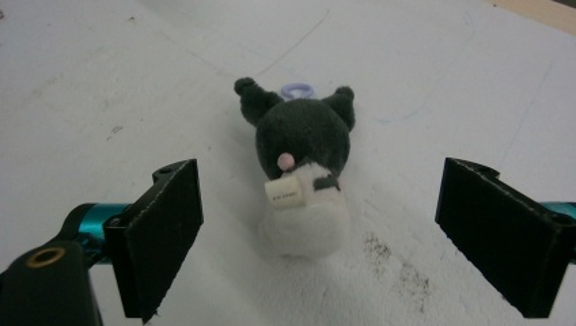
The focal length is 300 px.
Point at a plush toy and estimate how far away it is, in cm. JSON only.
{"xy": [304, 125], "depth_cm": 17.6}
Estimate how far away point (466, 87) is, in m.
0.26
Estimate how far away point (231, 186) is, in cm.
21.7
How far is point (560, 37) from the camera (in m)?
0.28
